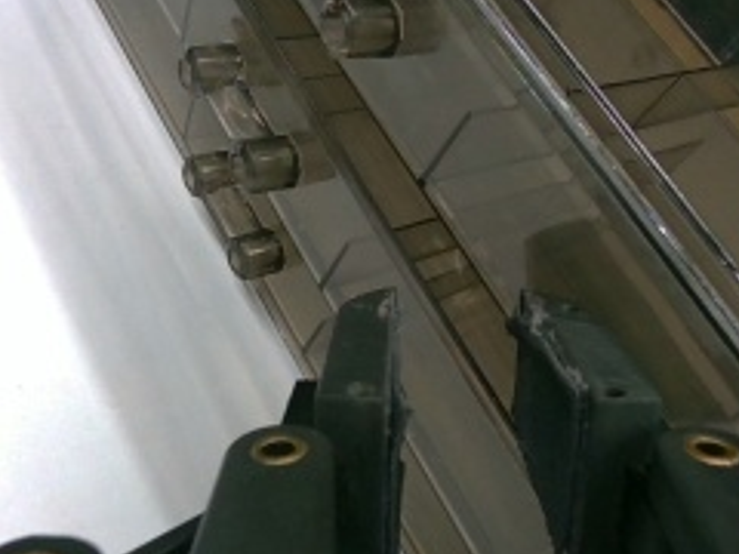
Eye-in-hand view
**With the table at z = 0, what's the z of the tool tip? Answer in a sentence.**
The tips are 0.063 m up.

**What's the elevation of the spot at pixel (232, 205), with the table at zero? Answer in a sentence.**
It's 0.018 m up.

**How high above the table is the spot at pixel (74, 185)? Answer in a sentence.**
It's 0.000 m up.

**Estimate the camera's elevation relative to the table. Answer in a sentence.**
It's 0.151 m up.

